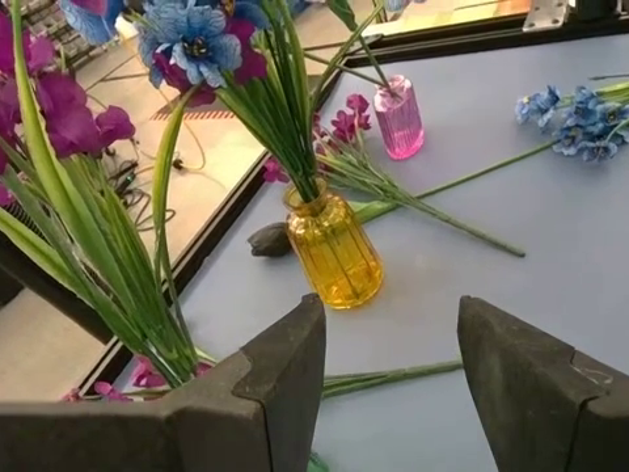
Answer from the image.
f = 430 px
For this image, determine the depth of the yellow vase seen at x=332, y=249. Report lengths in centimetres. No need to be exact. The depth is 33 centimetres.
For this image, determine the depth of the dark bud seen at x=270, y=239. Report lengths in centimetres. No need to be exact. The depth is 44 centimetres.
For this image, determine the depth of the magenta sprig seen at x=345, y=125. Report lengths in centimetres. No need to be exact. The depth is 53 centimetres.
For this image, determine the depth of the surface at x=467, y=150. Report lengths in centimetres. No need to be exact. The depth is 45 centimetres.
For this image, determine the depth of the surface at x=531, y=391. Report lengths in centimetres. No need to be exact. The depth is 7 centimetres.
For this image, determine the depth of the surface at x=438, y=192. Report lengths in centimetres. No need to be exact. The depth is 43 centimetres.
